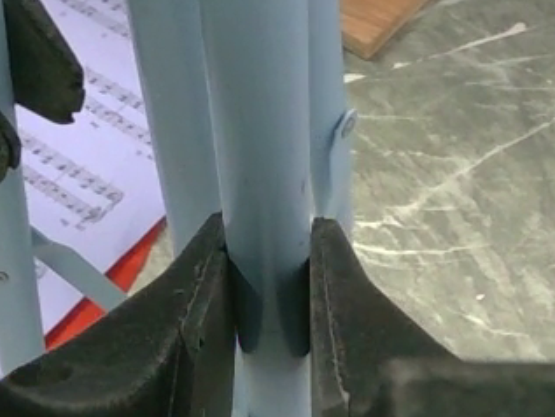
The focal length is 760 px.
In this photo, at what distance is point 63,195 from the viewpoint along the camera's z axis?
1.245 feet

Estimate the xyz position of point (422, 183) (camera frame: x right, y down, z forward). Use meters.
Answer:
(0.075, -0.014, 0.391)

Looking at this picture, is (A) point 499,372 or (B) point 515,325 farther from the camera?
(B) point 515,325

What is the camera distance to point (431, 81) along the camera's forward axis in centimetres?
43.1

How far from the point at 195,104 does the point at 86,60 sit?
0.330 meters

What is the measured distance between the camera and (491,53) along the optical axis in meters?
0.443

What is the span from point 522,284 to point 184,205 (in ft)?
0.847

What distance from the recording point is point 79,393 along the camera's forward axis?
0.228ft

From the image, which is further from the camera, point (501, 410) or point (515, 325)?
point (515, 325)

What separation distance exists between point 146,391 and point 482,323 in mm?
299

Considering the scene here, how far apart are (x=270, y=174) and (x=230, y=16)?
1.01 inches

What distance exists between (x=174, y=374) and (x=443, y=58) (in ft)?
1.285

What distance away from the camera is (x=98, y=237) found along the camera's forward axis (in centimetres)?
36.7

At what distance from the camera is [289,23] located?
95mm

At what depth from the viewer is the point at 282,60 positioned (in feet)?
0.321

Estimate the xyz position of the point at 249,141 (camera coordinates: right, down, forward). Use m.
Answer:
(-0.004, -0.010, 0.106)

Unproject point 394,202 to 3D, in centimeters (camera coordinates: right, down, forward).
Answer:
(5.9, -0.4, 38.4)

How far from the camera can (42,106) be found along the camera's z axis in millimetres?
145

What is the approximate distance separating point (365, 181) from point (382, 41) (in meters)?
0.100

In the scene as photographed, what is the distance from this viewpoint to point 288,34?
0.314 ft
